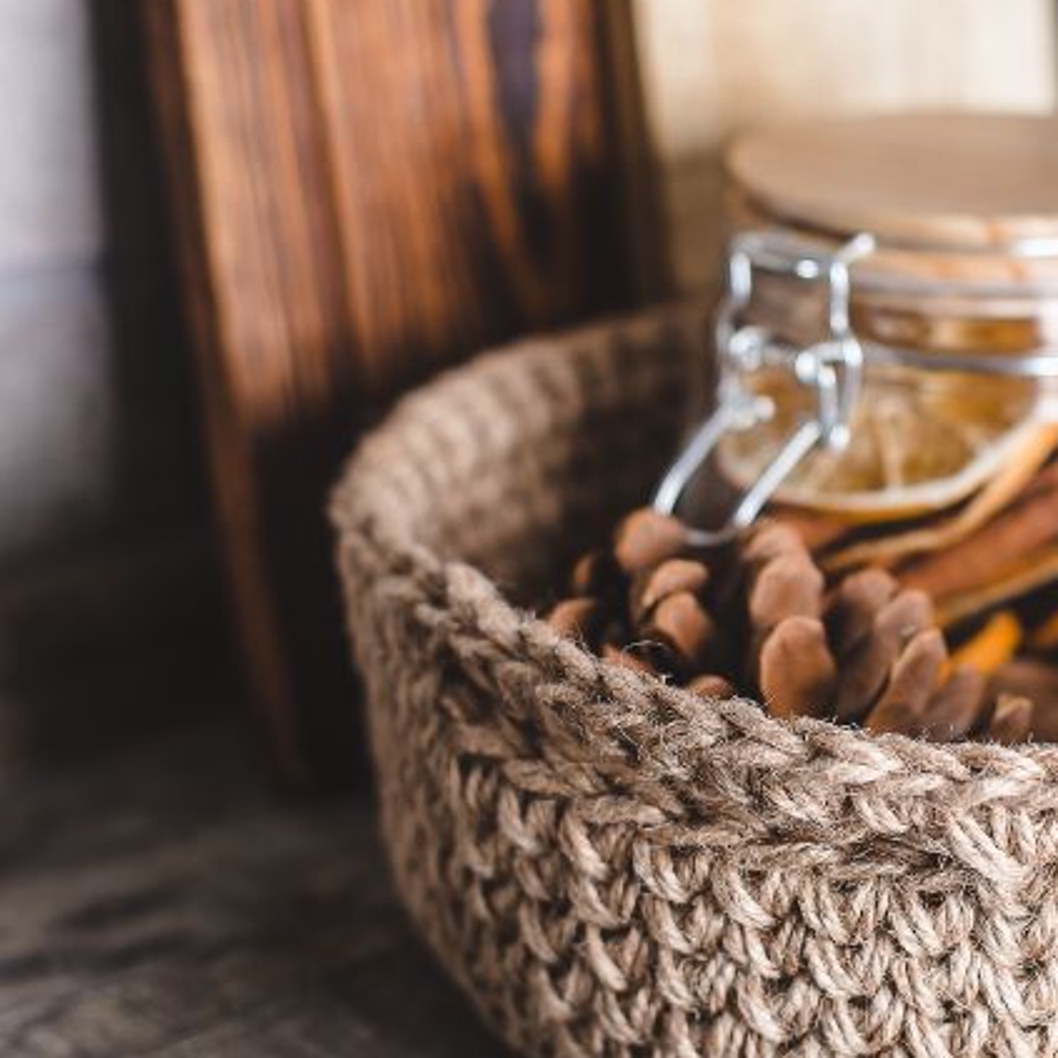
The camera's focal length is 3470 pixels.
depth at the jute basket	56 centimeters.
depth at the wooden jar lid	66 centimeters.
the glass jar at x=991, y=383 distance from the metal clasp on jar at x=769, y=353	4 centimeters.
the metal clasp on jar at x=769, y=353 depth (from camera)	66 centimeters.
camera range to the dried orange slice at x=894, y=448	65 centimeters.
